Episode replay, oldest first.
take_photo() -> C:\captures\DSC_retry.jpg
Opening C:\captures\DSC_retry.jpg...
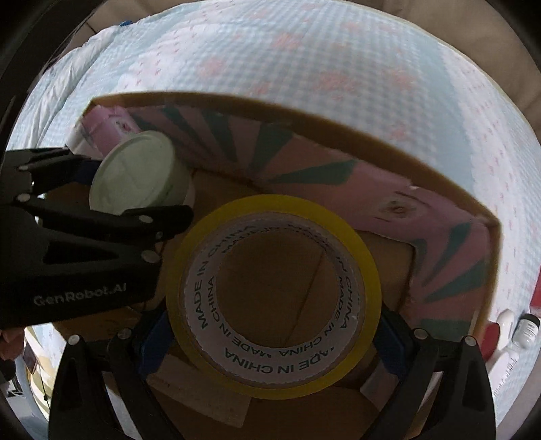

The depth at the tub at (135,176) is 4.2 inches.
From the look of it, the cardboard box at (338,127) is 2.8 inches from the camera.
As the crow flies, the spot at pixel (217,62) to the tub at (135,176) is 8.6 inches.
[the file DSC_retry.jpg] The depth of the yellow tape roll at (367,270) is 3.3 inches.
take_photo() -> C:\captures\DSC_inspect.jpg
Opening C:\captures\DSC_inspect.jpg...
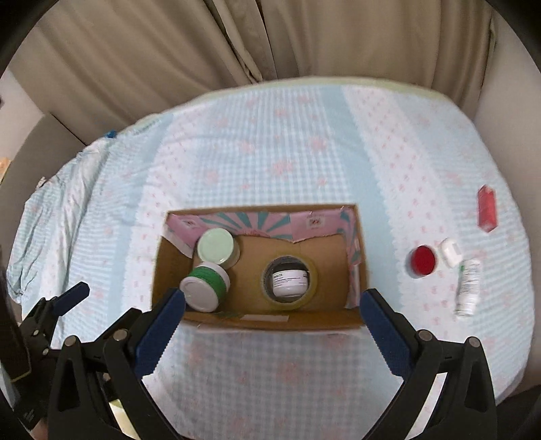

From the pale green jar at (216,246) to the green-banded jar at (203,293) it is 3.3 inches.
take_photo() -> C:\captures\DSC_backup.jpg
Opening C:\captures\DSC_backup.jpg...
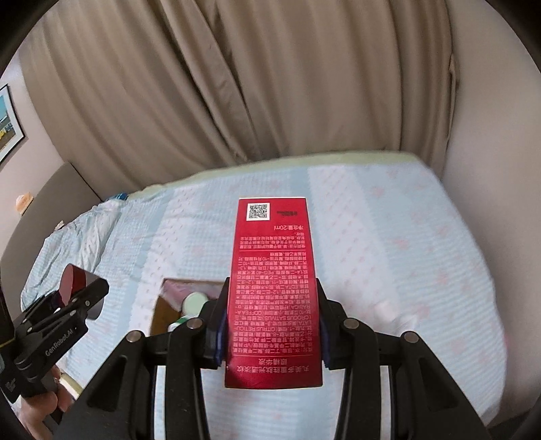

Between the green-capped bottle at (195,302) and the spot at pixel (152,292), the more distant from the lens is the spot at pixel (152,292).
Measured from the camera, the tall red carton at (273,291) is 3.6 inches away.
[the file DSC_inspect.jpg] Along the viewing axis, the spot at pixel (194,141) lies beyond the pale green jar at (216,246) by 7.2 inches.
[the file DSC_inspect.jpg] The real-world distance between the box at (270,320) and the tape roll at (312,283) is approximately 3.5 inches.
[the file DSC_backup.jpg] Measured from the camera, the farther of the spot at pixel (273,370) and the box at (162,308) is the box at (162,308).
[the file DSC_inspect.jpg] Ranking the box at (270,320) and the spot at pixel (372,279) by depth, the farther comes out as the spot at pixel (372,279).
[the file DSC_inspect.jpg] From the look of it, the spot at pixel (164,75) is 21.9 inches from the camera.
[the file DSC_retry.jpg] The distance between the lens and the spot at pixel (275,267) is 6.4 inches.
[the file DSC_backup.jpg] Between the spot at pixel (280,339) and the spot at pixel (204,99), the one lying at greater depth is the spot at pixel (204,99).
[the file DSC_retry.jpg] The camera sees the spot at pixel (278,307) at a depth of 6.2 inches.
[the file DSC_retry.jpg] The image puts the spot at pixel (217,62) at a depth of 8.1 inches.
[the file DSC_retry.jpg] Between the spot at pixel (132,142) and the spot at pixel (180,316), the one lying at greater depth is the spot at pixel (132,142).
